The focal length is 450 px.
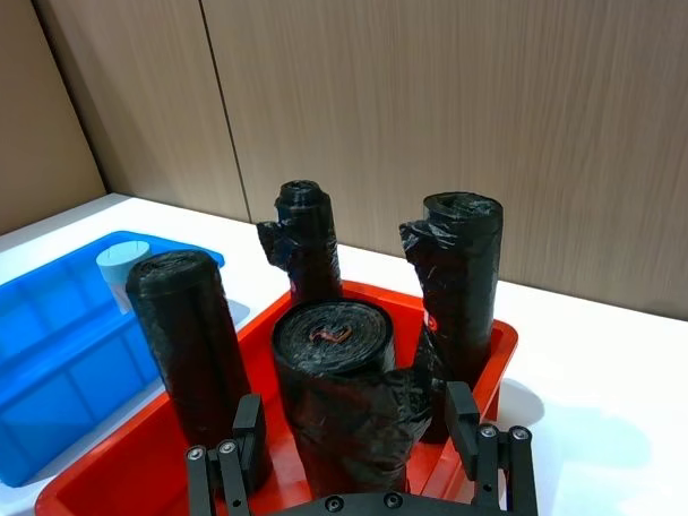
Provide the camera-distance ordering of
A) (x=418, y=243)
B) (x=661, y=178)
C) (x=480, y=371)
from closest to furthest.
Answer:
(x=418, y=243), (x=480, y=371), (x=661, y=178)

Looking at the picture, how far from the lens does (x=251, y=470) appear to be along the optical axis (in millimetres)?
139

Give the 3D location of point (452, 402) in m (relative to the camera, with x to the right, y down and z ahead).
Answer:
(0.037, 0.049, 0.152)

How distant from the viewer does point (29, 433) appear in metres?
0.30

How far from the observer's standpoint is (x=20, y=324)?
435mm

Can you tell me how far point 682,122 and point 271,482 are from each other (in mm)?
387

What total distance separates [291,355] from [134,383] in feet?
0.91

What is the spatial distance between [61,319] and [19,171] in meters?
0.42

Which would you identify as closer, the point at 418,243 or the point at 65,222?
the point at 418,243

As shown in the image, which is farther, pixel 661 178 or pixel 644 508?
pixel 661 178

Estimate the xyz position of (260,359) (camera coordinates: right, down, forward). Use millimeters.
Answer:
(-62, 76, 334)

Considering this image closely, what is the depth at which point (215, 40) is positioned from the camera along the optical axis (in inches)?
21.60

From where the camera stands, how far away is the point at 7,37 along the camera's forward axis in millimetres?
692

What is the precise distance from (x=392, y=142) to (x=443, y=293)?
0.857 ft

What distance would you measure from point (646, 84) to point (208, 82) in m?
0.49

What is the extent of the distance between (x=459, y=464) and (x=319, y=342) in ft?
0.37

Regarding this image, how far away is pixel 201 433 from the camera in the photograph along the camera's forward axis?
0.25m

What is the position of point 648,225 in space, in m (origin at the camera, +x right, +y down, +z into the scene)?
(0.254, -0.027, 0.368)

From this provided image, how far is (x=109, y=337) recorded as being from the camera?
34.3 cm

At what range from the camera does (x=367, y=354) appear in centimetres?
15.2

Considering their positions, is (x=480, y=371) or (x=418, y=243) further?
(x=480, y=371)

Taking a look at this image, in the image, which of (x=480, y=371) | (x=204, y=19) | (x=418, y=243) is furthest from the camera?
(x=204, y=19)

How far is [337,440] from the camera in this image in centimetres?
16.0
